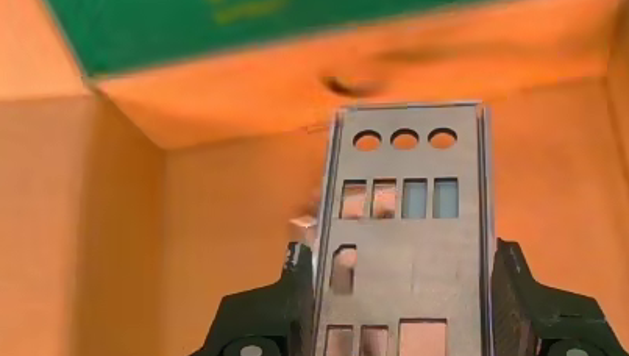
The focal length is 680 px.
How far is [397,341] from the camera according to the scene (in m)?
0.153

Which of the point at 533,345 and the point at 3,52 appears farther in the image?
the point at 3,52

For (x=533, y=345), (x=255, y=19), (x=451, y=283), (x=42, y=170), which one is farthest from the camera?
(x=255, y=19)

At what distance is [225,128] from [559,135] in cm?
12.4

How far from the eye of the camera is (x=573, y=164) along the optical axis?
9.43 inches

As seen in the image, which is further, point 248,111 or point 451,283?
point 248,111

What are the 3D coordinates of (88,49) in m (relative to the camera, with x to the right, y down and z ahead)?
(-0.096, -0.054, 0.307)

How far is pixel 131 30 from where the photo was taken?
0.306 m

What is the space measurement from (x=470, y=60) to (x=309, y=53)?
5.7 cm

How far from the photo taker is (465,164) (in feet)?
0.608

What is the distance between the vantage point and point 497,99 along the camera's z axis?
0.843 feet

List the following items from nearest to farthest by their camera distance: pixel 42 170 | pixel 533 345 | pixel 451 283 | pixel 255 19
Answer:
1. pixel 533 345
2. pixel 451 283
3. pixel 42 170
4. pixel 255 19

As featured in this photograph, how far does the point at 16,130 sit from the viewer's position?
0.228m

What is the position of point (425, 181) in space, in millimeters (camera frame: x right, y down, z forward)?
(31, 1, 186)

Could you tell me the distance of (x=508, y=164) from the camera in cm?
24.5

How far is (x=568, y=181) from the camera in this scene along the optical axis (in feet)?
0.779

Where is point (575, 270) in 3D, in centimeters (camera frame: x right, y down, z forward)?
(9.0, 3.2, 22.5)

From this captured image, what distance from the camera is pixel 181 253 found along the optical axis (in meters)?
0.256

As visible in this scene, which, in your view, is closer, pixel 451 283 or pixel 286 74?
pixel 451 283

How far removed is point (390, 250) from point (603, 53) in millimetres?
126

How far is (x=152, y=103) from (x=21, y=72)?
1.63 inches

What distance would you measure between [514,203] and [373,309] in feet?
0.329

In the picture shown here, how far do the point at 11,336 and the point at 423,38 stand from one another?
156 millimetres
